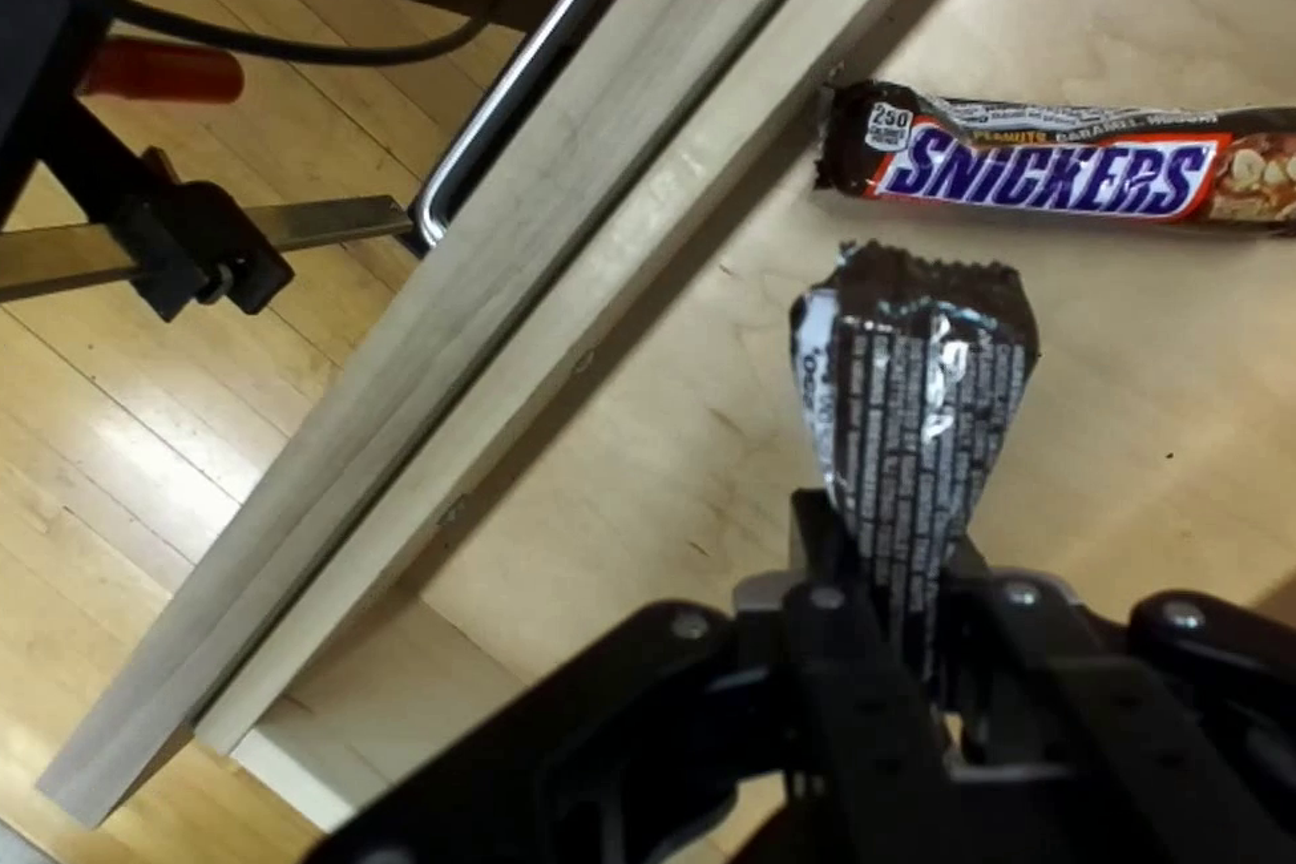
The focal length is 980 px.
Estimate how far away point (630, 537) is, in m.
0.328
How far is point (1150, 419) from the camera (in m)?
0.289
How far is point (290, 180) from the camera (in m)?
1.026
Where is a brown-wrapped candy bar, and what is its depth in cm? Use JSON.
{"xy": [1248, 170], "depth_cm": 23.7}
